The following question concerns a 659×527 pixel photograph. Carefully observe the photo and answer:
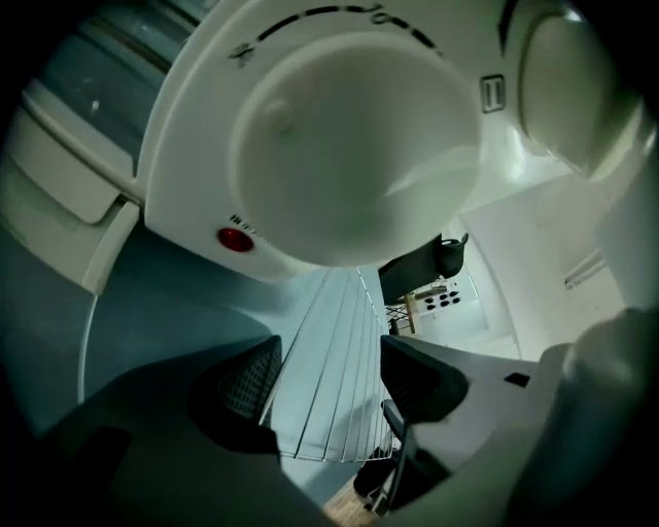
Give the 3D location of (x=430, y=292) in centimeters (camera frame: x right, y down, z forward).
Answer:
(177.7, 55.2, 248.3)

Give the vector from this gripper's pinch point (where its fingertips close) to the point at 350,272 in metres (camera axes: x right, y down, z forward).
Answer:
(0.025, -0.036, 0.156)

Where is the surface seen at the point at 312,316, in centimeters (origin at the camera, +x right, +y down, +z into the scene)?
(-1.8, 5.2, 14.4)

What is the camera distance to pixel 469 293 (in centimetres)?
334.8

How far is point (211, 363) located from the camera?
0.060 m

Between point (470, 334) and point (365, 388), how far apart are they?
4498 mm

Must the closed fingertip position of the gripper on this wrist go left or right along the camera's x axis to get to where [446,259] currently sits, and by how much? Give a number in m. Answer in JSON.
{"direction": "right", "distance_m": 0.591}

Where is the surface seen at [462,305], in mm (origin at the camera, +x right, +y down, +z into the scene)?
(3479, 1146, 3330)

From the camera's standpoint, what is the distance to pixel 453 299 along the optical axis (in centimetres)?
359.0

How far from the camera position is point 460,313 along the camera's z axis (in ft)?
10.684

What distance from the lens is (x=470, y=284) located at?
3417mm

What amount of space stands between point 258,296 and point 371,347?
0.213m

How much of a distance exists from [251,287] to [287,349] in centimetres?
5.4

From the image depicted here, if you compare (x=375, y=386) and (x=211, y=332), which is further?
(x=375, y=386)

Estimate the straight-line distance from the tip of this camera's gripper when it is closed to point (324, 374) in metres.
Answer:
0.058

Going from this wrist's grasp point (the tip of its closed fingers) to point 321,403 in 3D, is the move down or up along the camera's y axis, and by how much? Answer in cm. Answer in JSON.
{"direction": "down", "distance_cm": 7.3}

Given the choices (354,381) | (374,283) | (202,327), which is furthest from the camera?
(374,283)

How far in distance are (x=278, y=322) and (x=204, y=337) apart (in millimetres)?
53

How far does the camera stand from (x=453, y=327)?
3171 millimetres

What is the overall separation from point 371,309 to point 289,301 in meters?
0.212

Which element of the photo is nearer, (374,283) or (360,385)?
(360,385)

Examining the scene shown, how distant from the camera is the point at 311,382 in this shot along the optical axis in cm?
11.2

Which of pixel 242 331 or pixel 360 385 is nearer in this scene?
pixel 242 331

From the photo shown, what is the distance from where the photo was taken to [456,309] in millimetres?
3380

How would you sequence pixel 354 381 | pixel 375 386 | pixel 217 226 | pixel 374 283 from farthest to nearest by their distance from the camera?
pixel 374 283 → pixel 375 386 → pixel 354 381 → pixel 217 226

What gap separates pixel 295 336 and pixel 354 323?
0.119m

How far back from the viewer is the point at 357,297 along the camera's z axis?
255 mm
